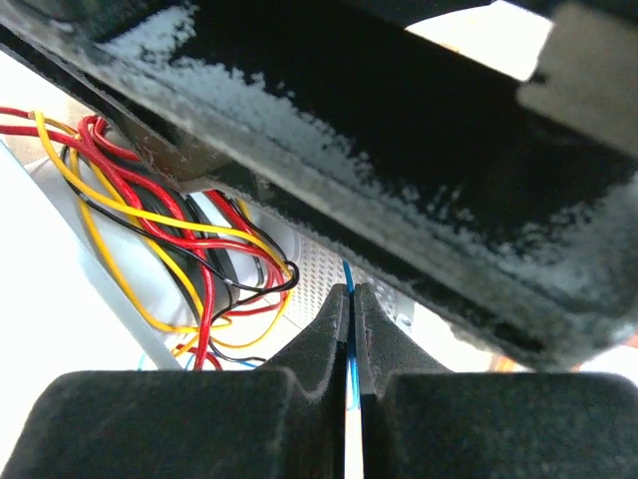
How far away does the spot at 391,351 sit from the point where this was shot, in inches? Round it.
Approx. 3 in
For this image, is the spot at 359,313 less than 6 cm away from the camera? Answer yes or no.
No
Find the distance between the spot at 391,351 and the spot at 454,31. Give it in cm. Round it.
Approx. 38 cm
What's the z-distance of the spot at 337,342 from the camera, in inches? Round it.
Approx. 4 in
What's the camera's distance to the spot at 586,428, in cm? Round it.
Approx. 3 cm
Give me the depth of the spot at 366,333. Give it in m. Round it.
Approx. 0.10 m
